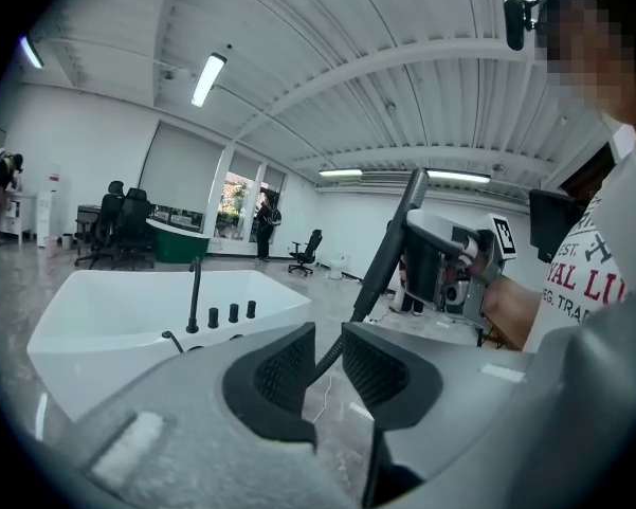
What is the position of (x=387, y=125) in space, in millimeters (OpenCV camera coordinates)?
(1014, -1889, 1792)

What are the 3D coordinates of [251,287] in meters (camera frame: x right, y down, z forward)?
(-0.625, 0.311, 1.426)

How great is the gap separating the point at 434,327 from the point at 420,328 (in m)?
0.34

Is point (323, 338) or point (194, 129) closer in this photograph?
point (323, 338)

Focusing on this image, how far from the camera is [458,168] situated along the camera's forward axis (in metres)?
2.09

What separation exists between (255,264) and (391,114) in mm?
3911

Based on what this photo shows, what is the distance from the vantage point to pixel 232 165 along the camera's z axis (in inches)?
123.22

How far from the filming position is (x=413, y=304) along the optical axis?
2777 mm

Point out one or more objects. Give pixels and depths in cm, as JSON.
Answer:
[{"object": "dark green tub", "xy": [177, 242], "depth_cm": 221.2}]

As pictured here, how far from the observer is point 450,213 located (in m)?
2.88

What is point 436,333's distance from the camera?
198.4 centimetres

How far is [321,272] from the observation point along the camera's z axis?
441.2cm

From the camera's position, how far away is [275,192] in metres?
4.18

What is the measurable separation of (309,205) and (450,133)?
4218 millimetres

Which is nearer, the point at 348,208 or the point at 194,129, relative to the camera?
the point at 194,129

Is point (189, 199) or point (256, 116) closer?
point (256, 116)

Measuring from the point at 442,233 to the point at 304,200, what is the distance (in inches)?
199.86

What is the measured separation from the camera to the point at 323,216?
199.00 inches
